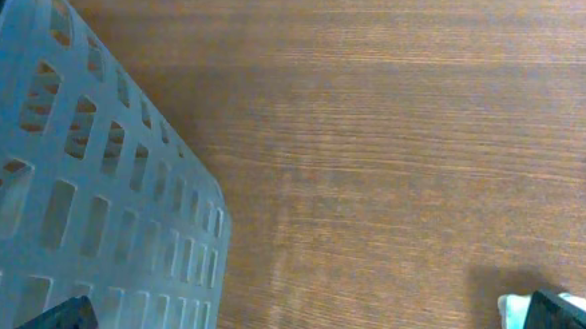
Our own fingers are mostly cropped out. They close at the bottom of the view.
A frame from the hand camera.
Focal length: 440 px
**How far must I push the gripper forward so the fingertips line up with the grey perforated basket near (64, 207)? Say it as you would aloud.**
seven centimetres

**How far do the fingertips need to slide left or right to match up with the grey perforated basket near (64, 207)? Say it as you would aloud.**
left by nine centimetres

